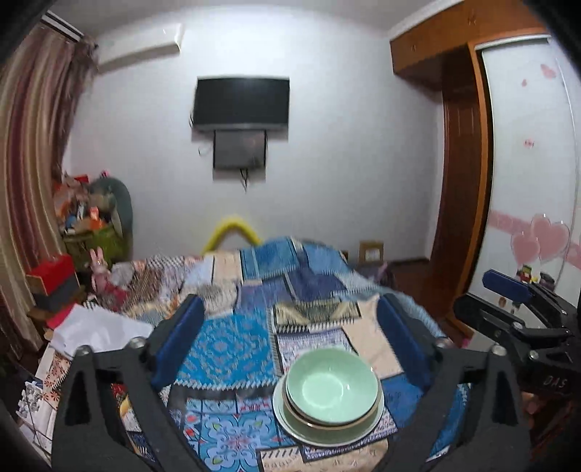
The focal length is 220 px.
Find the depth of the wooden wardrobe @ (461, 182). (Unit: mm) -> 1717 millimeters from the camera.
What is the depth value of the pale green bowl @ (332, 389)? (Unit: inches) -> Its depth is about 12.0 inches.
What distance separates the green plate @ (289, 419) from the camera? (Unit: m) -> Somewhere near 0.263 meters.
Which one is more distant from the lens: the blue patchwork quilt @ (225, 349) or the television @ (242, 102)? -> It's the television.
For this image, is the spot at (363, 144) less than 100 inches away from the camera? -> yes
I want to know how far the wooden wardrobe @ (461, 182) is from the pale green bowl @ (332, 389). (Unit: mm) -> 2302 millimeters
